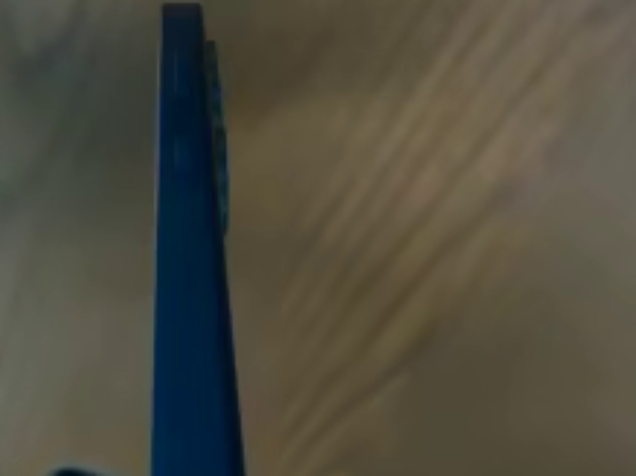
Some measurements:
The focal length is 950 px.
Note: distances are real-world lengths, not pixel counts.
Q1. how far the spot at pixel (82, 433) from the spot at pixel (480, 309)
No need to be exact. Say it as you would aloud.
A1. Twenty-eight centimetres.

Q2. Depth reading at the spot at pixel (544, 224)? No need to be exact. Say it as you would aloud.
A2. Thirty-eight centimetres.

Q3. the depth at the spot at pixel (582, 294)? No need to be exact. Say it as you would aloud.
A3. Thirty-eight centimetres.

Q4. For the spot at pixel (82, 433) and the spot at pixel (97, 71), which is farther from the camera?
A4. The spot at pixel (82, 433).

